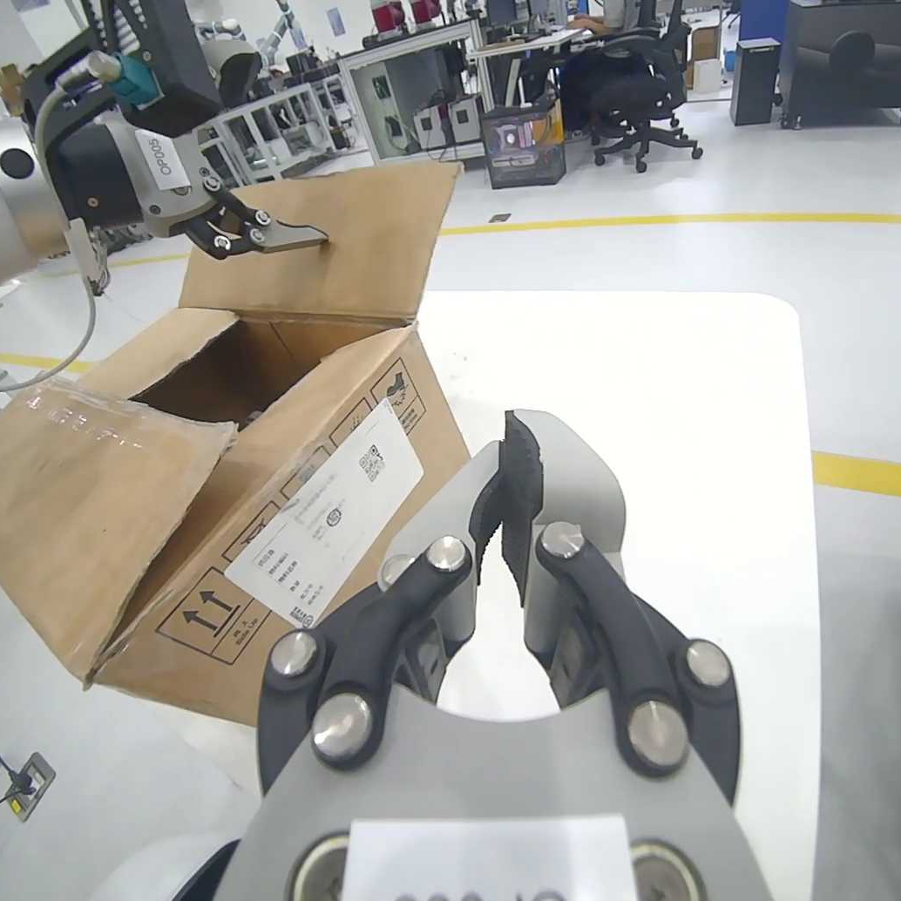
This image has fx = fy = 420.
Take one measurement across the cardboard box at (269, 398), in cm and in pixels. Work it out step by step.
Actual span ≈ 32.6 cm
Edge pixels: (54, 653), (454, 181)
Apparent span = √((454 - 54)² + (653 - 181)²) = 619 px
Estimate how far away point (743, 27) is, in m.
3.111
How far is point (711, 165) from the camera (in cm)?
230.0
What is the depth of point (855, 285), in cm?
138.1
